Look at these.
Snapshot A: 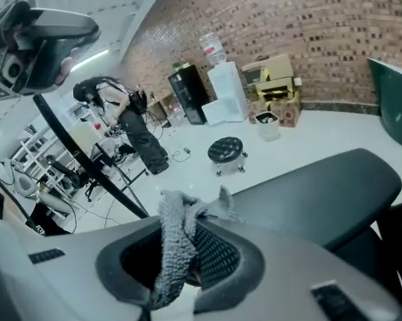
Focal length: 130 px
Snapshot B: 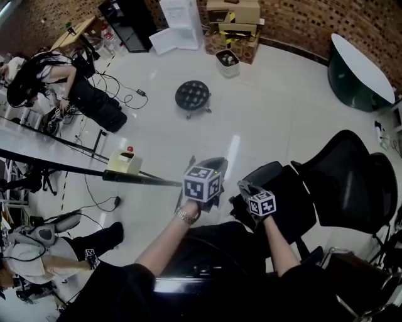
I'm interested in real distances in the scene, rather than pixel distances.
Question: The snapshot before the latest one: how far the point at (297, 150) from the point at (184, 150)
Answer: 1.41 m.

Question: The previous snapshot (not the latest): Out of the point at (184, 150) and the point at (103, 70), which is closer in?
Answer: The point at (184, 150).

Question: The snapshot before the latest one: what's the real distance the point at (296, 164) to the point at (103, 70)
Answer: 5.13 m.

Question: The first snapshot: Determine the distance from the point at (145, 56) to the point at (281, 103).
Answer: 3.07 m.

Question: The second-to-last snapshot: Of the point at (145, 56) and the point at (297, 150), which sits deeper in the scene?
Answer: The point at (145, 56).

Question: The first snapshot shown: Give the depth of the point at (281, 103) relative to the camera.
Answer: 1.26 m.

